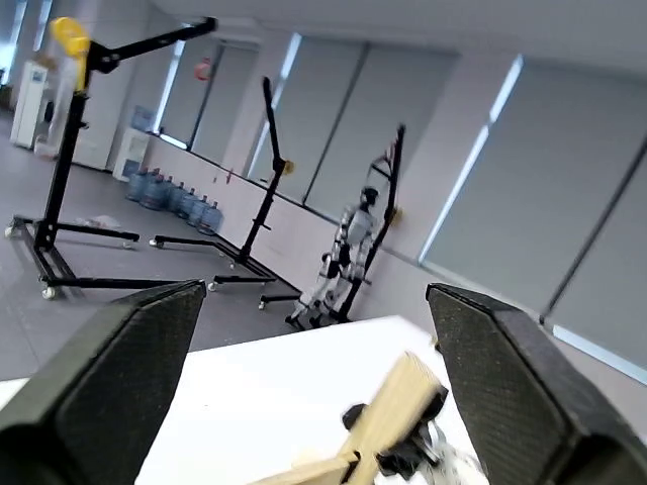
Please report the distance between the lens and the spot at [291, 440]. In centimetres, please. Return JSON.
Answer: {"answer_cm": 49.4}
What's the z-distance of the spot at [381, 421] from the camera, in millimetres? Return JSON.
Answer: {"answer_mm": 278}
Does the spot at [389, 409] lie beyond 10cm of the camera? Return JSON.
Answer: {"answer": true}
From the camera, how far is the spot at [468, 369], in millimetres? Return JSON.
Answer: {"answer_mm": 74}
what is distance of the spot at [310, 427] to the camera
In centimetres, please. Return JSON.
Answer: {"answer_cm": 53.7}
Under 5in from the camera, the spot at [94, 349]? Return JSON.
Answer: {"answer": true}
